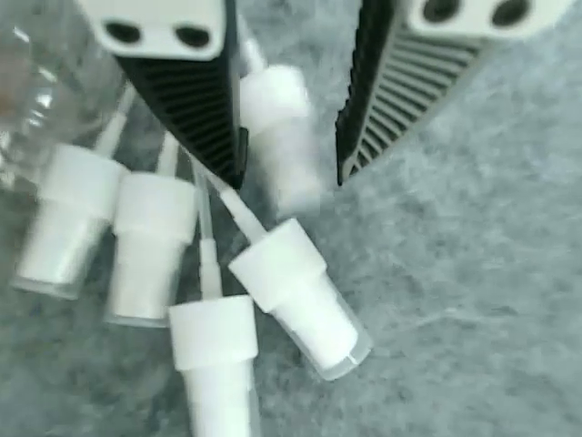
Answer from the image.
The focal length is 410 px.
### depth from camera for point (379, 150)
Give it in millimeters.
Its depth is about 114 millimeters.

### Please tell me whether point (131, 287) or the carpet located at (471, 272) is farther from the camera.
The carpet located at (471, 272) is further.

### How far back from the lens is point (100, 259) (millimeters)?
Point (100, 259) sits about 140 millimeters away.

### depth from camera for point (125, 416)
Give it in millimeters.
Depth: 132 millimeters.

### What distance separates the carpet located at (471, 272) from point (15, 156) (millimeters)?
That's roughly 157 millimeters.

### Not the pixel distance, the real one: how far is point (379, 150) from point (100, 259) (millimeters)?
roughly 99 millimeters

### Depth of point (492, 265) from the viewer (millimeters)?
Its depth is about 140 millimeters.

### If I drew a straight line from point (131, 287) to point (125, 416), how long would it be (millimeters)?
47 millimeters

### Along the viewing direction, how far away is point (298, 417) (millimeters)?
That's 133 millimeters.

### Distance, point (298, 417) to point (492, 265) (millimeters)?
They're about 82 millimeters apart.

